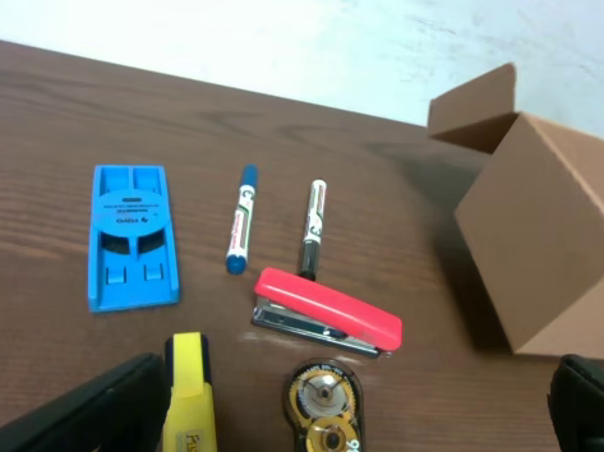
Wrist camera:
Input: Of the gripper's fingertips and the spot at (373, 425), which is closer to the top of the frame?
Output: the gripper's fingertips
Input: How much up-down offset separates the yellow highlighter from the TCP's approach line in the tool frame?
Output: 11.1 centimetres down
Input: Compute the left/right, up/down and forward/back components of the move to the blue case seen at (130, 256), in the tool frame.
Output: 15.6 centimetres left, 6.9 centimetres down, 17.8 centimetres forward
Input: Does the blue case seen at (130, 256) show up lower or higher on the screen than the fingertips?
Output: higher
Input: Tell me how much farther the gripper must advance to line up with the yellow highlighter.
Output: 6.8 centimetres
